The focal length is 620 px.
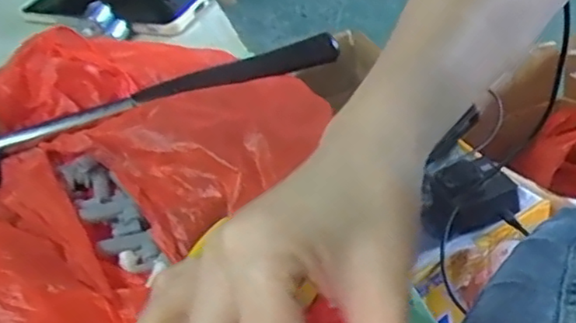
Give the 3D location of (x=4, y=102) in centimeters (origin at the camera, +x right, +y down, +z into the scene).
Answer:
(-17.4, -3.6, 38.9)

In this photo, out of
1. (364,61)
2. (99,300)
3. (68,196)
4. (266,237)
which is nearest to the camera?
(266,237)

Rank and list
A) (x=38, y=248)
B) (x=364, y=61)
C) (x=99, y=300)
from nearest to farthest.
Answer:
(x=99, y=300), (x=38, y=248), (x=364, y=61)

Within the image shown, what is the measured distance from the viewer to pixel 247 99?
14.00 inches

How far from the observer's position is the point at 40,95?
38.8 centimetres

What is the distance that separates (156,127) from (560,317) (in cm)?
22.4

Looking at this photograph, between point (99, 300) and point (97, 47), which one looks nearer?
point (99, 300)

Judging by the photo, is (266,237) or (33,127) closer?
(266,237)

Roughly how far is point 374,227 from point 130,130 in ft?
0.58

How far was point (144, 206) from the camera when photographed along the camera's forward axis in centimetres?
30.9

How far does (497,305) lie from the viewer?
0.32 metres

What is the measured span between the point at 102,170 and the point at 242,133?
86mm

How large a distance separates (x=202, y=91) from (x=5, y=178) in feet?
0.40

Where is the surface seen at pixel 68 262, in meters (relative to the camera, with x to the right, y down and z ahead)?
(-0.102, 0.047, 0.290)

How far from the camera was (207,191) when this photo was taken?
1.025 ft

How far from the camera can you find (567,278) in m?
0.30

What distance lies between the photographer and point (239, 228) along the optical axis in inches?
7.52

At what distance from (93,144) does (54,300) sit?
0.11 m

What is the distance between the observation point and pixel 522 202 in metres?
0.64

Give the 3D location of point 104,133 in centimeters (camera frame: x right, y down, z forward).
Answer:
(-9.9, -1.5, 34.0)

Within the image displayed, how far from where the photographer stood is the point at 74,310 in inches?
10.25

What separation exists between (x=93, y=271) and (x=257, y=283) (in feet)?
0.43

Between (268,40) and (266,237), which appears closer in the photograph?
(266,237)
